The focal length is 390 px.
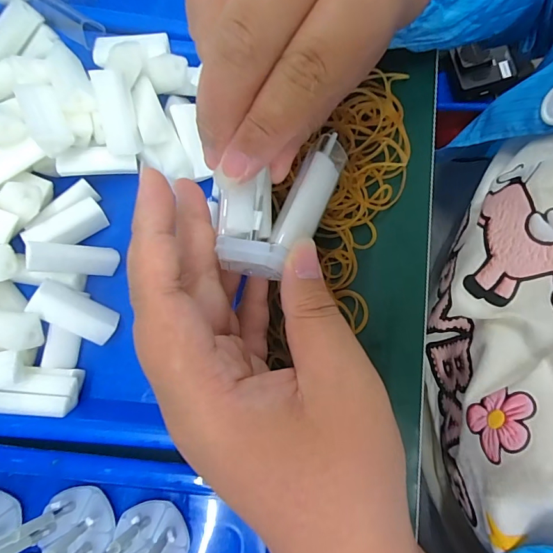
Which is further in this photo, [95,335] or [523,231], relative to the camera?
[95,335]

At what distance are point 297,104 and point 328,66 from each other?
0.016 meters

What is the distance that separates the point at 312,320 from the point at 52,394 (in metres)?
0.149

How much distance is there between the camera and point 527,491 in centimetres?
15.9

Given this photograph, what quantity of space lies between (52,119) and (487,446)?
0.281m

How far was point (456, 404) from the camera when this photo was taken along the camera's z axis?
23.7cm

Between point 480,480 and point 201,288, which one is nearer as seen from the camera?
point 201,288

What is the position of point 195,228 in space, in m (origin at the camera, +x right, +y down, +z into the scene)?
(-0.034, -0.020, 0.167)

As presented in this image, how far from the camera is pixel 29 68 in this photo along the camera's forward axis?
9.30 inches

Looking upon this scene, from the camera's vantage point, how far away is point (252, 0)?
130mm

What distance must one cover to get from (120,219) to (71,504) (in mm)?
166

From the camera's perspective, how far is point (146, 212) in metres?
0.134

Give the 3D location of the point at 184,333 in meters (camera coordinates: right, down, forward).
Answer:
(-0.030, 0.018, 0.126)

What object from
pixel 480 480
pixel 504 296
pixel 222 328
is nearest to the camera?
pixel 222 328

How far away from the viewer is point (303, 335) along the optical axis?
5.88 inches

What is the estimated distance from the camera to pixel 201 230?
16.8 centimetres

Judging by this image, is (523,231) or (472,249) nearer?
(523,231)

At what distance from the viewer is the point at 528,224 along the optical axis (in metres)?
0.192

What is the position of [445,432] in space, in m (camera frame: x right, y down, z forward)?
(0.104, 0.096, 0.243)

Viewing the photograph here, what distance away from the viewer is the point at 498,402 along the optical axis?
184 mm

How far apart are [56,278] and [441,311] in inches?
8.98

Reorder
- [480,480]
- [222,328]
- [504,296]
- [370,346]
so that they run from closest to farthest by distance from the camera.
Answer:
[222,328] → [480,480] → [504,296] → [370,346]

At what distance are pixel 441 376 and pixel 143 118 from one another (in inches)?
9.96
